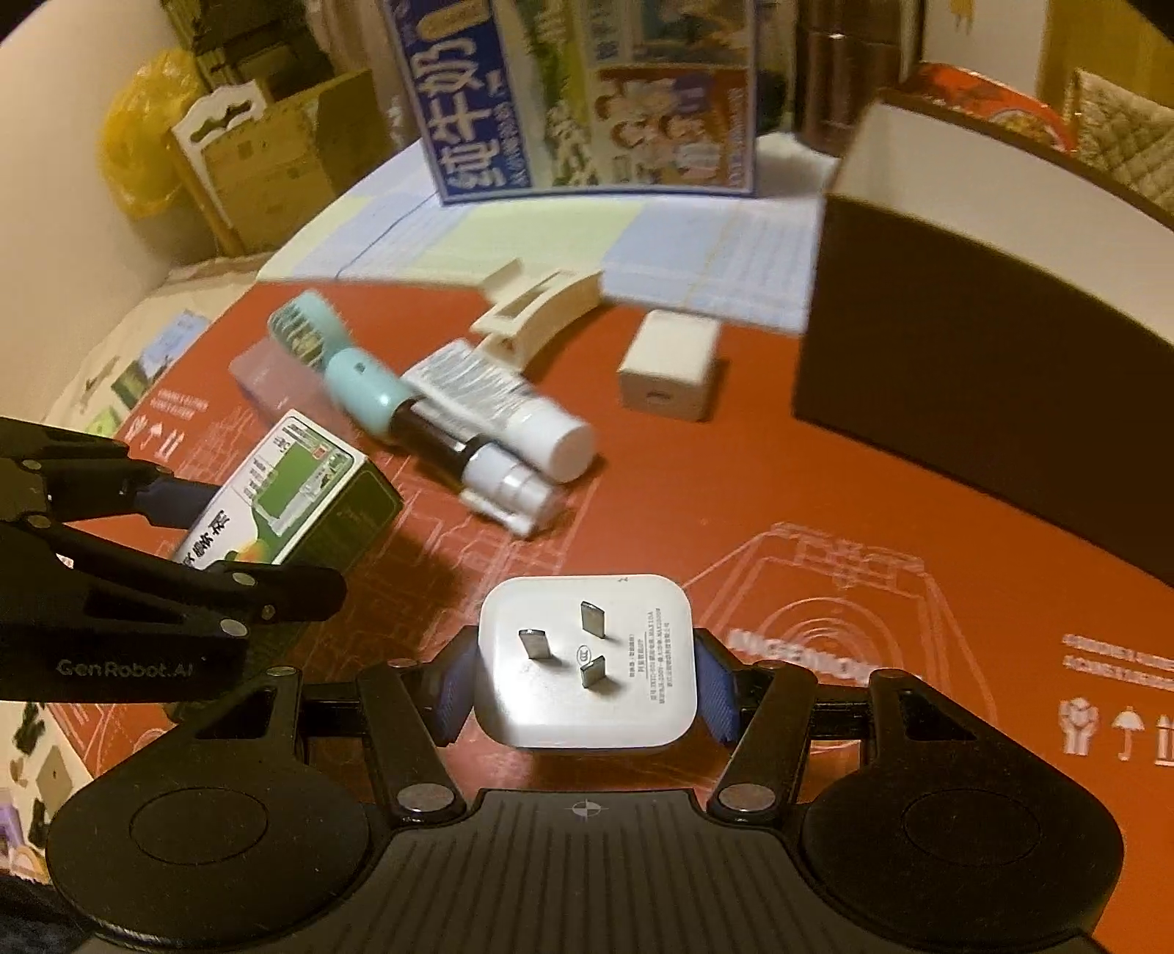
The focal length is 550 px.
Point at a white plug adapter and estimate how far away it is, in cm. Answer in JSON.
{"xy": [532, 704], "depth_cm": 11.8}
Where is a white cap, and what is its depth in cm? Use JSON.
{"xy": [552, 439], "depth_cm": 22.9}
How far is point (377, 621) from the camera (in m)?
0.222
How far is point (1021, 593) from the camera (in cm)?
18.5
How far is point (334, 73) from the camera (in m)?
1.327
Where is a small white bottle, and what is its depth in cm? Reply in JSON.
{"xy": [470, 385], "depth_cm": 28.4}
